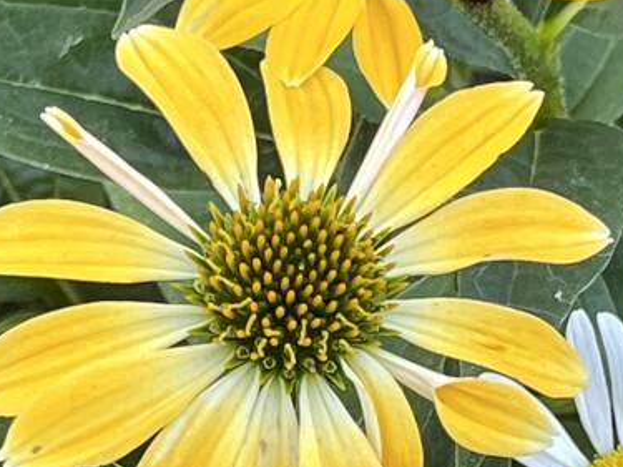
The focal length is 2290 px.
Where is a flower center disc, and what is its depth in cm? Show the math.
Location: (293, 283)
Opposite edges: (210, 213), (369, 343)
Apparent span = sqrt((369 - 210)**2 + (343 - 213)**2) = 205 px
Actual span ~ 2.9 cm
Depth = focal length * actual span / apparent span = 2290 * 2.9 / 205 = 32.4 cm
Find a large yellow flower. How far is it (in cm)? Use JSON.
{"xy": [276, 326], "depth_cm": 31.9}
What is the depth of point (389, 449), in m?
0.318
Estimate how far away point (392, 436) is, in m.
0.318
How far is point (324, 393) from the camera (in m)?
0.323
